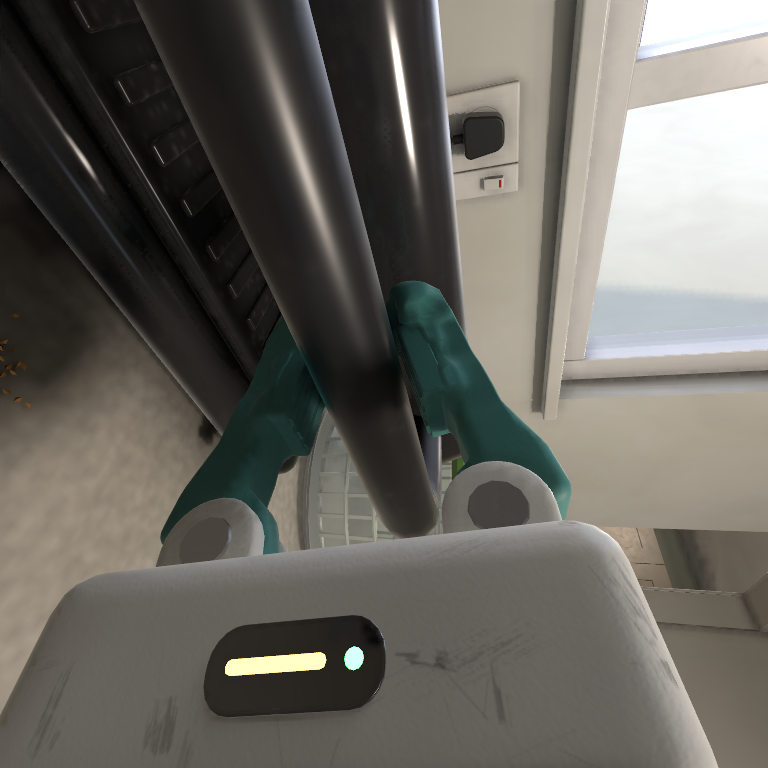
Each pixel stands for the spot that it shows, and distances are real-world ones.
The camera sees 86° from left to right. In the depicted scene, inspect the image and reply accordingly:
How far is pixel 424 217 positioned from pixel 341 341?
0.225 ft

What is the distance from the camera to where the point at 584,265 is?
0.656 m

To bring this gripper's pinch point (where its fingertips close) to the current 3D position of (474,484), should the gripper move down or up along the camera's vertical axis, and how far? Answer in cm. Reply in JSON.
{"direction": "down", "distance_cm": 3.4}

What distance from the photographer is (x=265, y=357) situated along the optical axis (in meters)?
0.108

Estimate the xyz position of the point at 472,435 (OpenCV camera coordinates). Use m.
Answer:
(0.017, 0.010, 0.078)

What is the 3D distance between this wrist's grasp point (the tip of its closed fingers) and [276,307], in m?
0.110

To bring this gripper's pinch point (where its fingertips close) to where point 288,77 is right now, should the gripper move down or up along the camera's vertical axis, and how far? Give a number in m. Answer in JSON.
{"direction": "up", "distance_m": 0.023}

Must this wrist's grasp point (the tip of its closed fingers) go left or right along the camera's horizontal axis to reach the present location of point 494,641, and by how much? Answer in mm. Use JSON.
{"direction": "right", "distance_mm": 17}

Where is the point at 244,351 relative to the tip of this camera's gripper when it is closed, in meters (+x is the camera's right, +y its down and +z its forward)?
(-0.058, 0.003, 0.068)

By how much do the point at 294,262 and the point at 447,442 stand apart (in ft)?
0.522

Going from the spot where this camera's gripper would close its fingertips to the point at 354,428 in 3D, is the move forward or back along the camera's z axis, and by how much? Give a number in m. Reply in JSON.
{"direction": "back", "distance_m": 0.018}

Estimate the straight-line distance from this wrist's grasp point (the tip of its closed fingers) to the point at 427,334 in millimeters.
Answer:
29

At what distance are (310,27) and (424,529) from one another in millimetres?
139

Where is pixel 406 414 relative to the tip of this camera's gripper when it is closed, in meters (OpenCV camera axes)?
(0.012, 0.026, -0.012)

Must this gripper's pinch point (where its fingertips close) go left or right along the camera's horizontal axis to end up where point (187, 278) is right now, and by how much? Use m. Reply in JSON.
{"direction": "left", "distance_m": 0.072}

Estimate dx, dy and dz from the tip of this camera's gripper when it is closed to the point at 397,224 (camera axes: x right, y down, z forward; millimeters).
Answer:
(10, -33, 8)

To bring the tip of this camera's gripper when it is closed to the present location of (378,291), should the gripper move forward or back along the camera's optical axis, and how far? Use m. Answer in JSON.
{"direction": "back", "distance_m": 0.037}

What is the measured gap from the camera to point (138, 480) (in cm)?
19.3

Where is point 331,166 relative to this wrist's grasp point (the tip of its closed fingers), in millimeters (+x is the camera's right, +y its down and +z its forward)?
(-2, -16, -58)

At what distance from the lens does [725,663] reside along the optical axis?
1539mm
